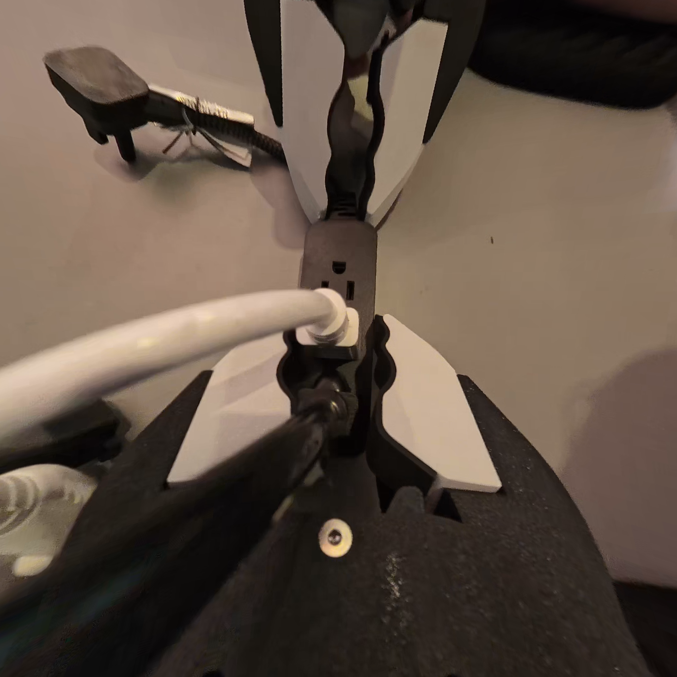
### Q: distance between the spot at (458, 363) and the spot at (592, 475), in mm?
95 millimetres

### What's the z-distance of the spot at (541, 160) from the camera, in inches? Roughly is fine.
8 inches

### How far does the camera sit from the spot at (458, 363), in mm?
166 millimetres

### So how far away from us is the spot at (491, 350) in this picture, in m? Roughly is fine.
0.17 metres

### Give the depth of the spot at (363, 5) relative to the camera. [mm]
124 millimetres

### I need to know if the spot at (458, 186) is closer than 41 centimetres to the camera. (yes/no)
Yes

